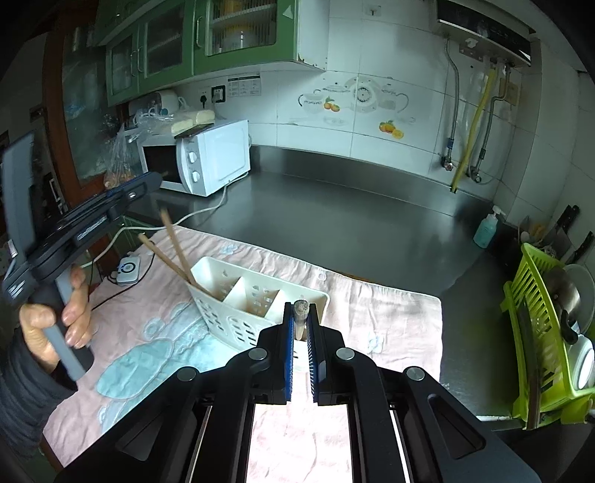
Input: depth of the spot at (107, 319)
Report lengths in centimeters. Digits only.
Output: 36.5
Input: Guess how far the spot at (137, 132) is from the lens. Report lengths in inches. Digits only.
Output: 28.3
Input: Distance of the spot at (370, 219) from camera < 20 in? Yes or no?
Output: No
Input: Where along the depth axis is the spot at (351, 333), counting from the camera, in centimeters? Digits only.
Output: 39.4
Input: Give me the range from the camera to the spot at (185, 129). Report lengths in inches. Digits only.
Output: 29.4
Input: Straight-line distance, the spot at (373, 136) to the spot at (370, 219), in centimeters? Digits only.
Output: 35.0
